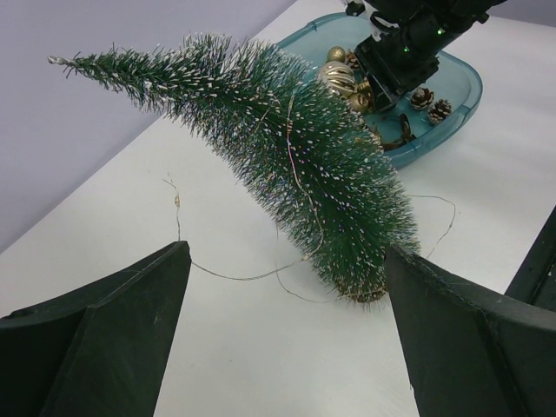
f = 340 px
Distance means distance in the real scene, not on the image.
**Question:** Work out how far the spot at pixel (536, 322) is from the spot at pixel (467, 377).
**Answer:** Roughly 2.3 centimetres

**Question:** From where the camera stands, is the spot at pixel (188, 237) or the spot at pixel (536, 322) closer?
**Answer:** The spot at pixel (536, 322)

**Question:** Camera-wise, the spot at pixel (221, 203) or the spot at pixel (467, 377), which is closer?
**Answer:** The spot at pixel (467, 377)

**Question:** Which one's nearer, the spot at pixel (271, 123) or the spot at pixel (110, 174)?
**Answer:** The spot at pixel (271, 123)

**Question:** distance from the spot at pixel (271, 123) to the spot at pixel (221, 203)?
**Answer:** Roughly 39.7 centimetres

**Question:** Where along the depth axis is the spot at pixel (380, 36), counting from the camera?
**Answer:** Roughly 45.1 centimetres

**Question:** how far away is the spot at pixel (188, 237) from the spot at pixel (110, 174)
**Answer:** Roughly 25.3 centimetres

